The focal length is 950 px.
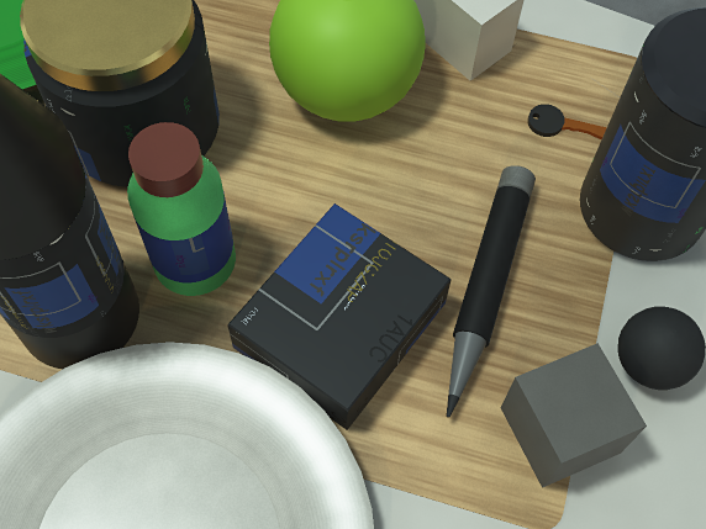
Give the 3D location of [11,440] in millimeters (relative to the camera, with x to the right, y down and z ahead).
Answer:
(-155, 80, 427)

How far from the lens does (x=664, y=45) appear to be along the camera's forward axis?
40.0 cm

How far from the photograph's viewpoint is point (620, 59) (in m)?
0.55

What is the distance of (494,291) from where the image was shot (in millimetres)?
462

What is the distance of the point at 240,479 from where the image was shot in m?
0.43

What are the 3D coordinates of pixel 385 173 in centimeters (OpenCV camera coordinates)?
(1.8, -4.9, 51.2)

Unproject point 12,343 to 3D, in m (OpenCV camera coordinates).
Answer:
(-0.167, 0.039, 0.463)

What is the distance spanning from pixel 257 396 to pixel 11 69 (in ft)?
0.78

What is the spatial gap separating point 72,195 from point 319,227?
0.14m

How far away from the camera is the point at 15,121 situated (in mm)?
321

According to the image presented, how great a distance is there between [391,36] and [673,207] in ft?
0.52

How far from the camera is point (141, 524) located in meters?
0.42

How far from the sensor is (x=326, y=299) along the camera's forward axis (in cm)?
44.5

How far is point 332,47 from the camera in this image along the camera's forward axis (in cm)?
46.6

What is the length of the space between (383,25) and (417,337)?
0.15 meters

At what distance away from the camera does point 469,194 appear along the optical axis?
19.97 inches

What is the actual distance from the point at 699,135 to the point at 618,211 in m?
0.08
